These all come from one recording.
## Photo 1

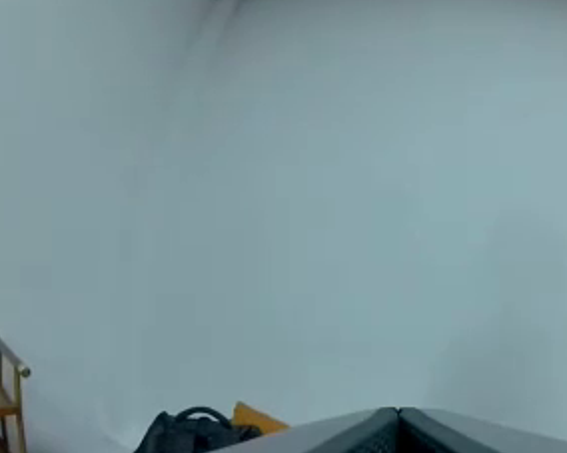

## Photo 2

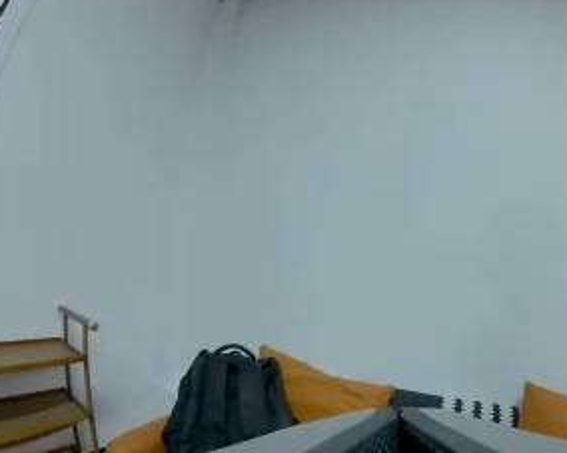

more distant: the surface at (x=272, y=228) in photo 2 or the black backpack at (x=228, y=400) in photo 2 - the surface at (x=272, y=228) in photo 2
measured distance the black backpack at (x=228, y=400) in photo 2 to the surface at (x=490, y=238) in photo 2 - 1009 millimetres
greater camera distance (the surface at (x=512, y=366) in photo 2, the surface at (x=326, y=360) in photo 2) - the surface at (x=326, y=360) in photo 2
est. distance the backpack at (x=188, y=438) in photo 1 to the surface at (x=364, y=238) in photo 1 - 729 millimetres
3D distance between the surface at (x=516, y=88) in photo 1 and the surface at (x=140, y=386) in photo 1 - 1890 millimetres
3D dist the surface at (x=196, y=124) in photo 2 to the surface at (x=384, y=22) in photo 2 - 1092 millimetres
